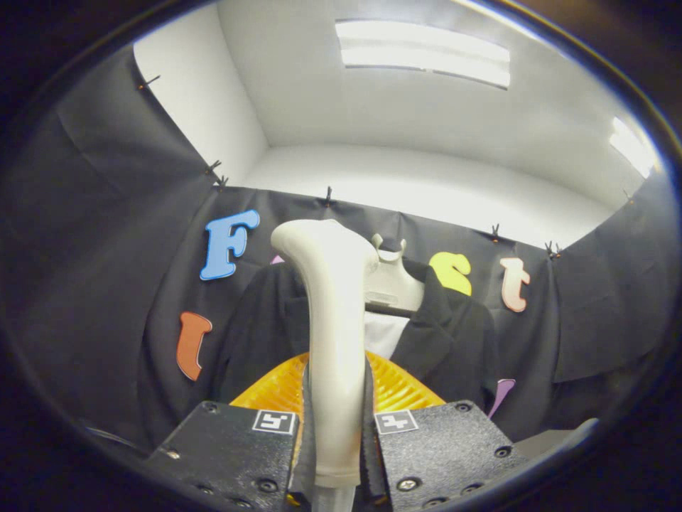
**Question:** Based on this photo, what's the distance between the cream-white garment steamer at pixel (331, 313) and the spot at pixel (440, 338)?
**Answer:** Looks like 195mm.

**Question:** Say the depth of the dark jacket at pixel (449, 334).
**Answer:** 249mm from the camera.

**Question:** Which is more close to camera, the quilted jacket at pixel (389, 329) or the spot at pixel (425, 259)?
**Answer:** I don't see any quilted jacket in this image.

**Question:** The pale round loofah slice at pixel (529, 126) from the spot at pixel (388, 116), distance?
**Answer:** I don't see any pale round loofah slice in this image.

